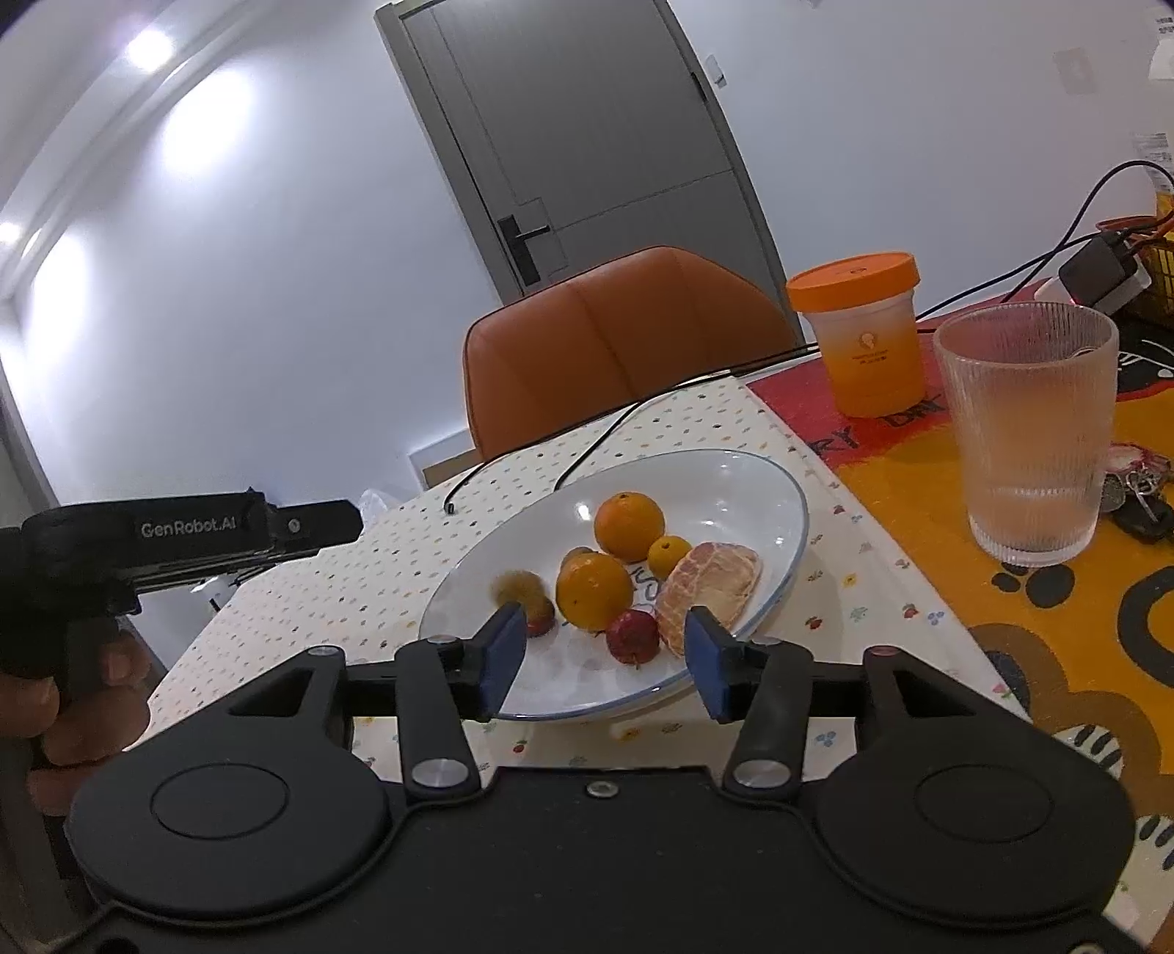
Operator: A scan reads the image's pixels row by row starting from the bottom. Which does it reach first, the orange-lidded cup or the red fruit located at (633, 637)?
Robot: the red fruit
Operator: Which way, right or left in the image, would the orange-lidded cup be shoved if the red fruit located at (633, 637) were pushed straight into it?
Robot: right
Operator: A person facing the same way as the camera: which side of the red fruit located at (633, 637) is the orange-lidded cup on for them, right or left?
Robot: right
